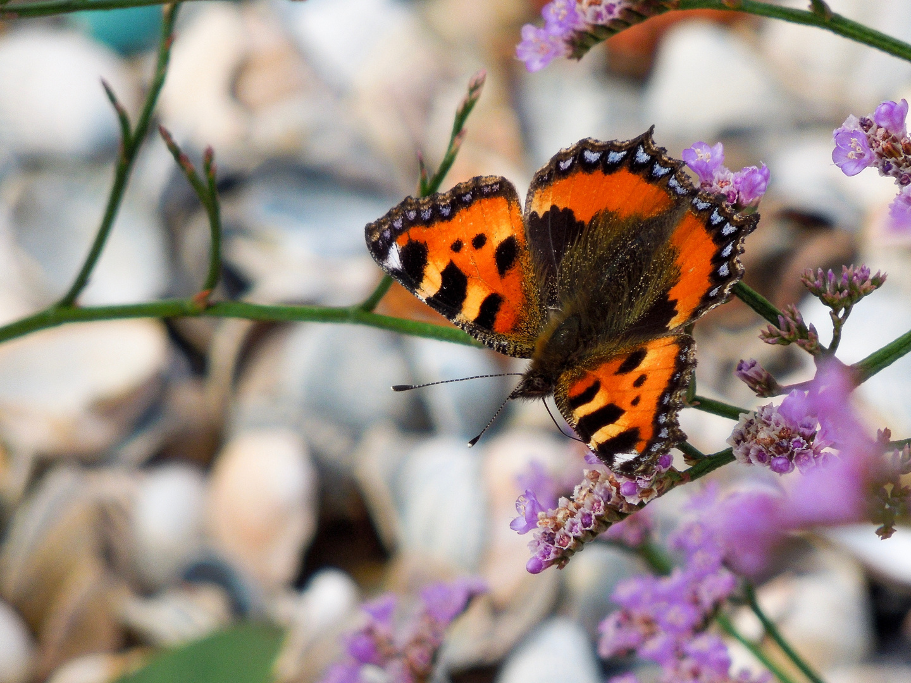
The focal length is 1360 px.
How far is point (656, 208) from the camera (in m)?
0.198
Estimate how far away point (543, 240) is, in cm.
21.5
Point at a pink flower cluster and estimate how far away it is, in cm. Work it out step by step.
Pixel: (583, 513)
Edge pixels: (528, 544), (670, 463)
Size in the image = √((670 - 528)² + (544 - 463)²) = 163 px
True size ≈ 2.0 cm
Depth = focal length · true size / size in the image = 1360 · 2.0 / 163 = 16.7 cm
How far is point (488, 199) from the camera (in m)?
0.203
